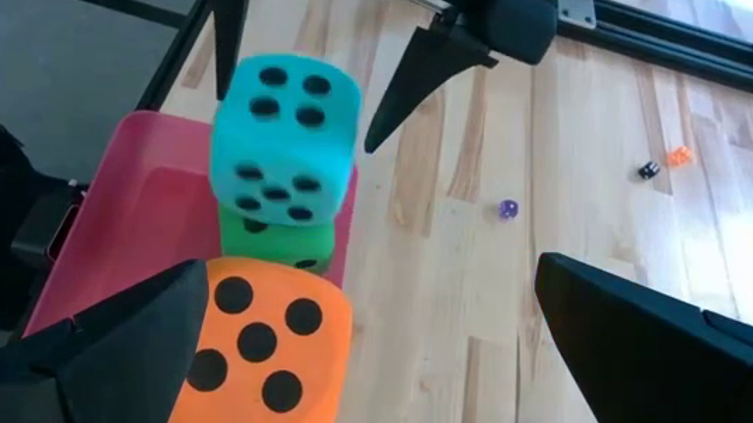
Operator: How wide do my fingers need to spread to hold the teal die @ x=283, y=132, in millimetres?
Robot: approx. 76 mm
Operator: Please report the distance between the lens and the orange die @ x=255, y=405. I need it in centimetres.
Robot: approx. 19 cm
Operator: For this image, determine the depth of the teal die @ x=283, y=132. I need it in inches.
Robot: approx. 10 in
